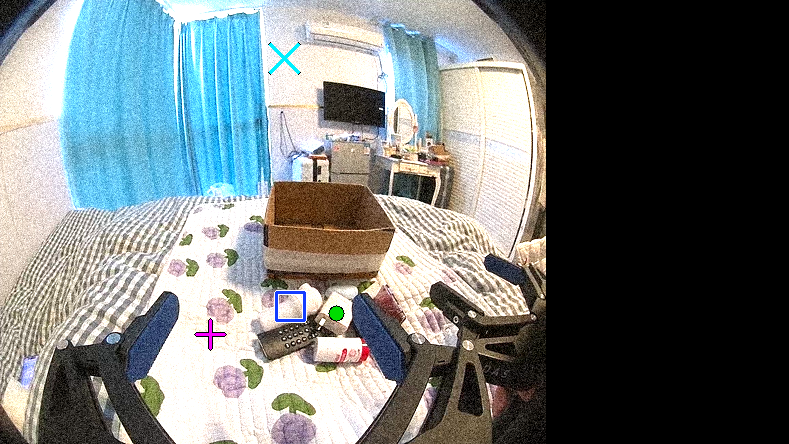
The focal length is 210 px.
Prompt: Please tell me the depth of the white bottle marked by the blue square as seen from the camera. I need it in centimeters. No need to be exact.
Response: It's 29cm away.

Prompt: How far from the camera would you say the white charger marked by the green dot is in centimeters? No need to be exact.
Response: Approximately 28cm.

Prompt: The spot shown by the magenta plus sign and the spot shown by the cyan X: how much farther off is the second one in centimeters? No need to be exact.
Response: Around 133cm deeper.

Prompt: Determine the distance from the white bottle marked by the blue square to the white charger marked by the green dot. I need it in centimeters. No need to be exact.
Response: My estimate is 7cm.

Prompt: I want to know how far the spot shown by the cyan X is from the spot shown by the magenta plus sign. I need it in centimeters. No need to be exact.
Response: I get 238cm.

